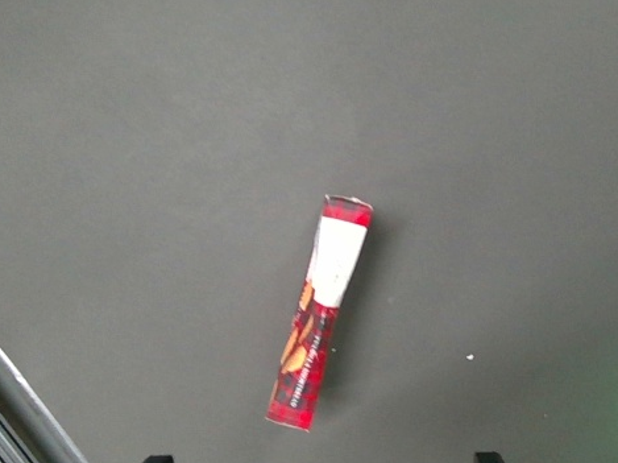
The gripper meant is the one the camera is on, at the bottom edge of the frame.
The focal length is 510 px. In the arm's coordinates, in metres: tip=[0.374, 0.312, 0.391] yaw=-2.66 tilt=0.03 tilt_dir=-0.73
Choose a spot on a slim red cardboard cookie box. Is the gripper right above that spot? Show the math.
Slim red cardboard cookie box: at (318, 311)
Where the gripper would land: (348, 292)
Gap right in the image ≈ -0.024 m
Gap up in the image ≈ -0.002 m
Image right, in the arm's axes = (cos(yaw), sin(yaw)) = (cos(-2.66), sin(-2.66)) = (-0.886, -0.463)
Image up, in the arm's axes = (-sin(yaw), cos(yaw)) = (0.463, -0.886)
Move = gap right × image right + gap up × image up = -0.024 × (-0.886, -0.463) + (-0.002) × (0.463, -0.886) = (0.020, 0.013) m
New position = tip + move = (0.374, 0.312) + (0.020, 0.013) = (0.394, 0.325) m
Length of the move = √(0.020² + 0.013²) = 0.024 m
Lined up (within 0.02 m)? 0.024 ≥ 0.02, so no
